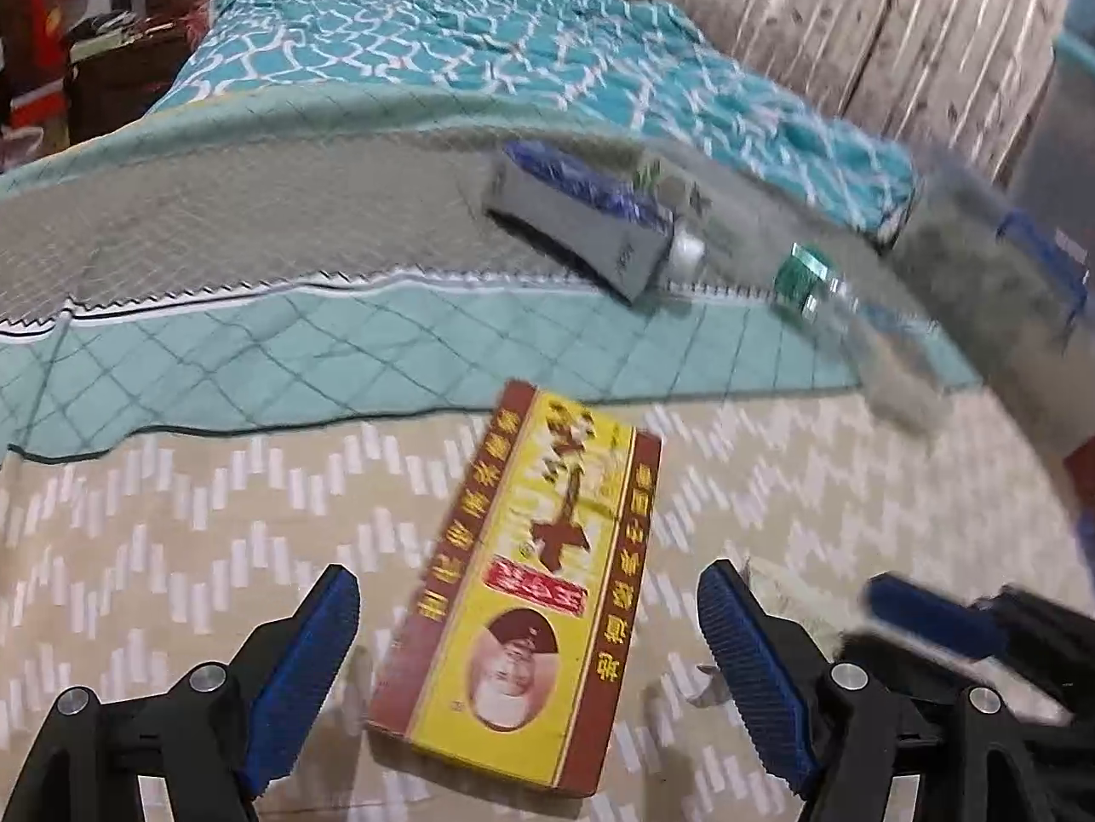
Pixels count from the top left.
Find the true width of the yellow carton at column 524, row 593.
about 6.2 centimeters
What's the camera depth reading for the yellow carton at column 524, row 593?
about 14.4 centimeters
